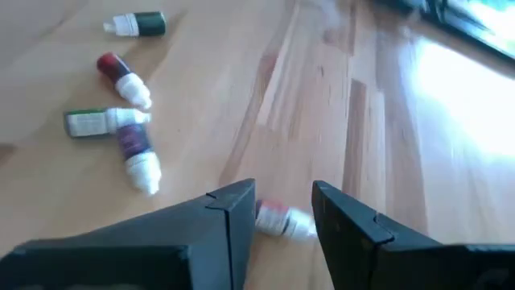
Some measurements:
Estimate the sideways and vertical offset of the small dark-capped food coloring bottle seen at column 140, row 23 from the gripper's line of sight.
left 11.4 cm / up 7.5 cm
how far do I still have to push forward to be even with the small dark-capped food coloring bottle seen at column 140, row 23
around 14.5 cm
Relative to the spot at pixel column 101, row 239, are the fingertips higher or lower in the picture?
higher
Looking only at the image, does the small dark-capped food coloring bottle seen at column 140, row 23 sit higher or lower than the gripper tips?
higher
